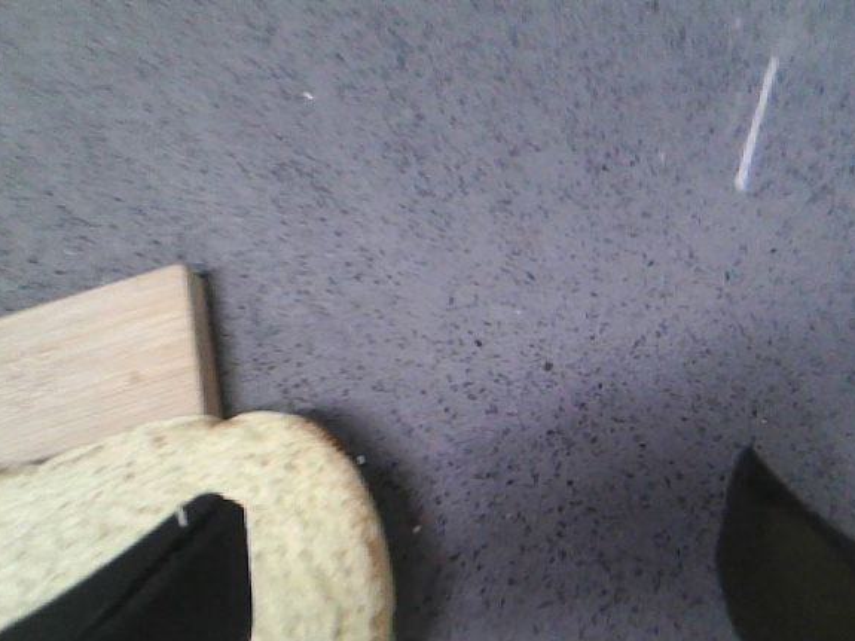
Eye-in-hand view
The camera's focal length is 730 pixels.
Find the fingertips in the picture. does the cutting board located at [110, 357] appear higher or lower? higher
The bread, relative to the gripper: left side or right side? left
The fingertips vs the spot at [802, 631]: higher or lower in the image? higher
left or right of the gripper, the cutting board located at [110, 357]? left
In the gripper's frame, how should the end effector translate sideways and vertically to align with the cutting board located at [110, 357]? left: 13.3 cm, then down: 3.0 cm
